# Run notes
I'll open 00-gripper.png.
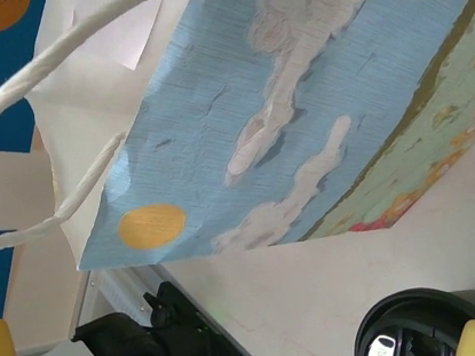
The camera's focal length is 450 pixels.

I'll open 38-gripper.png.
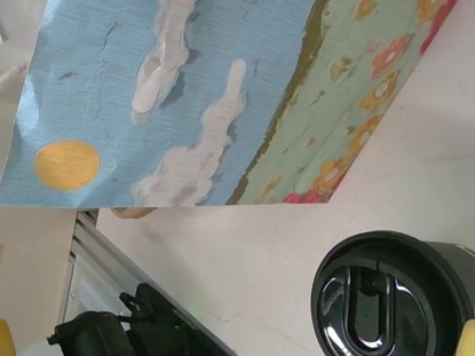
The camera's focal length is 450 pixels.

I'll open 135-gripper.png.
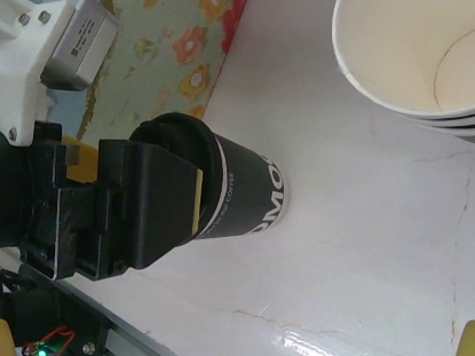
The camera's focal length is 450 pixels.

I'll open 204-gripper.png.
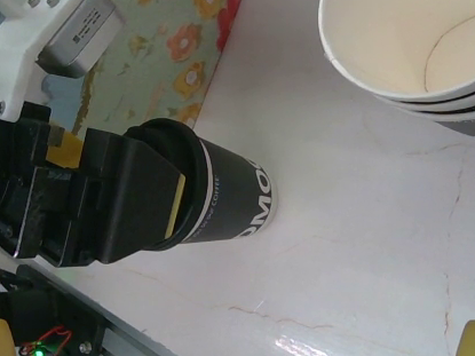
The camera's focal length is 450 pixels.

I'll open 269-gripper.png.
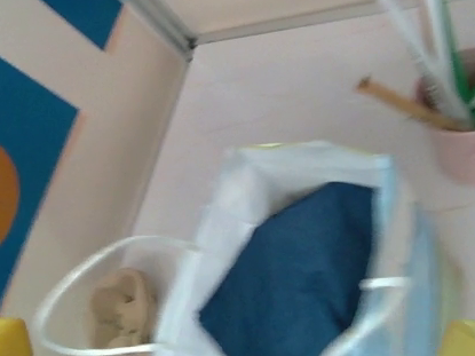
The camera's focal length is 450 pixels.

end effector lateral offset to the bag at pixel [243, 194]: 0.7 centimeters to the right.
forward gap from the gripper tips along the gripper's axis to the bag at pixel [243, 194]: 22.3 centimeters.
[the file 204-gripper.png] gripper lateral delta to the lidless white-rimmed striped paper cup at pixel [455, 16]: 12.0 centimeters to the right.
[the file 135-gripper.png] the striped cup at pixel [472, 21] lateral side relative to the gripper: Right.
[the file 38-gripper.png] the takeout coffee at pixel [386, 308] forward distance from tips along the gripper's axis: 10.0 centimeters.
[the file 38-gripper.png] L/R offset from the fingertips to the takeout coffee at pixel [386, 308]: 7.5 centimeters to the right.
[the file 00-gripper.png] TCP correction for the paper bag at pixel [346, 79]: 4.6 centimeters to the right, 2.6 centimeters up.
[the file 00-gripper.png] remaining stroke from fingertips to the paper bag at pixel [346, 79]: 11.8 centimeters.
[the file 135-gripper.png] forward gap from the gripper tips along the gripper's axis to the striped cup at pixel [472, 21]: 18.5 centimeters.
